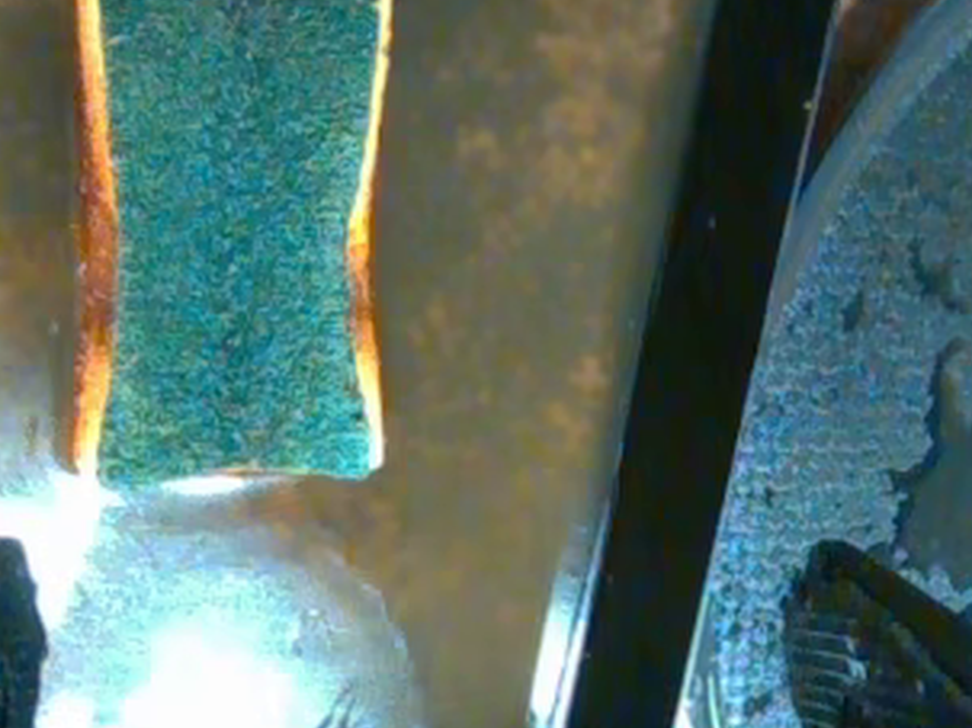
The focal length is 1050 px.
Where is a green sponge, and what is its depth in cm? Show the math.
Location: (232, 46)
Opposite edges: (83, 220), (371, 226)
Size in the image = √((371 - 83)² + (226 - 220)²) = 288 px
True size ≈ 4.8 cm
Depth = focal length · true size / size in the image = 1050 · 4.8 / 288 = 17.5 cm
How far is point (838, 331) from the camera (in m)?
0.236
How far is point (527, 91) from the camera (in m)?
0.212
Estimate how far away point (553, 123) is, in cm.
21.4
